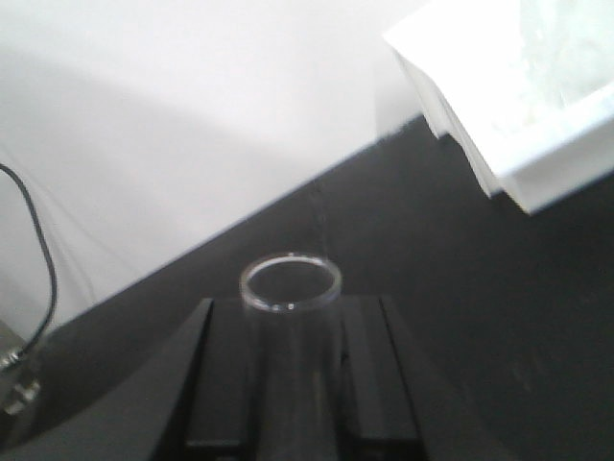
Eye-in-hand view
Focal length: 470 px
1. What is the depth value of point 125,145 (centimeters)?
59.8
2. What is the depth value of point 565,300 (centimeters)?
28.4
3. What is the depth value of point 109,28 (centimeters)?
53.6
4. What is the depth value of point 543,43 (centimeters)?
44.9
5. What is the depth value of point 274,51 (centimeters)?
55.0
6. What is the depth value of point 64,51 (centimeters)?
54.6
